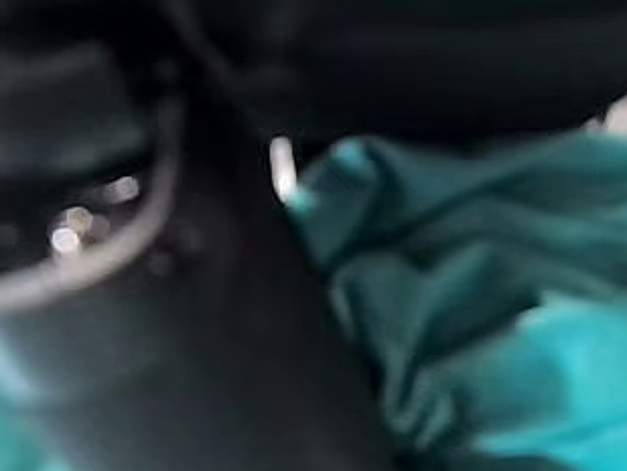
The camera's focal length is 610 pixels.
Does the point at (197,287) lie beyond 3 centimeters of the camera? Yes.
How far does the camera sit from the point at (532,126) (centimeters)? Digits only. 8.8
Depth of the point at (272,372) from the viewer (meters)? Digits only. 0.072
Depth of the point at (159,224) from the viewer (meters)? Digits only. 0.064
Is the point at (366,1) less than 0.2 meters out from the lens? Yes.
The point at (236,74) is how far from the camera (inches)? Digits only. 3.1
